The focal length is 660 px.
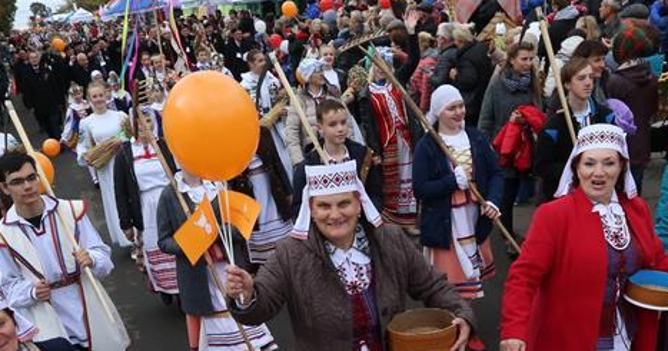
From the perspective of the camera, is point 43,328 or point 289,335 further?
point 289,335

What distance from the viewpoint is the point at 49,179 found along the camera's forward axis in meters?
4.75

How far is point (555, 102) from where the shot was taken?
5.54m

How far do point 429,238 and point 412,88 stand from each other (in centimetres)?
514

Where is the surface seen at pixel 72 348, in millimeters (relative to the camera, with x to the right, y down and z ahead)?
(-989, 661, 2608)

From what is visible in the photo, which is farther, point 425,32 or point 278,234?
point 425,32

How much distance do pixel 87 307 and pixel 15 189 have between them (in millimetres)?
797

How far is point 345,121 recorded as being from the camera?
15.8 ft

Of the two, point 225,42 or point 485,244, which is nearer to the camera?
point 485,244

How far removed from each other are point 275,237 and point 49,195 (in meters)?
2.32

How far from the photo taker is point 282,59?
43.5ft

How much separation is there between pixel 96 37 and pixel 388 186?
78.1 feet

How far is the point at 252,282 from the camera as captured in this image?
8.85 feet

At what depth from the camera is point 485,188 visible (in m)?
5.07

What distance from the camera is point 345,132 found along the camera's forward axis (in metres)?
4.81

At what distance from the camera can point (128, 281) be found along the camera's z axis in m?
7.44

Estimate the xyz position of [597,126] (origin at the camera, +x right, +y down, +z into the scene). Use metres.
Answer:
(1.25, -0.23, 3.02)

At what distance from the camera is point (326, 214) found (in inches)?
110

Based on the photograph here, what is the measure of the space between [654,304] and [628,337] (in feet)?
1.17

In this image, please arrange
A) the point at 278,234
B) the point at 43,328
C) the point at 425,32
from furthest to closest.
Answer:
the point at 425,32, the point at 278,234, the point at 43,328

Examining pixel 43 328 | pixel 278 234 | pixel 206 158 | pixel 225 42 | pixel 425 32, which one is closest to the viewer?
pixel 206 158

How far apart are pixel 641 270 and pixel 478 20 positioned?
37.8ft

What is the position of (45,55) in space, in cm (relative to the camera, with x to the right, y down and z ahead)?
(-718, -301, 1735)
